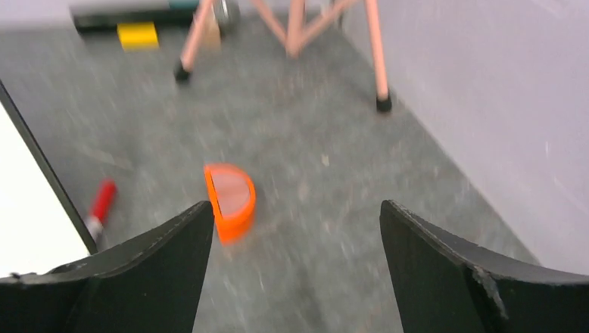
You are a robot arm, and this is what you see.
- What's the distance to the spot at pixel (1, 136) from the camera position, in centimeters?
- 20.9 cm from the camera.
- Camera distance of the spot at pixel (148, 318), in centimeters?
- Roughly 8.5 cm from the viewpoint.
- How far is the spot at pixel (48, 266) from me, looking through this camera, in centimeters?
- About 22.5 cm.
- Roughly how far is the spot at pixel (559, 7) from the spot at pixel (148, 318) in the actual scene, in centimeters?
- roughly 36.6 cm
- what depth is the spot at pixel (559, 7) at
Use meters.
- I'd say 0.272 m.
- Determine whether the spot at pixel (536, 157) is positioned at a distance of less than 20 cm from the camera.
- nope
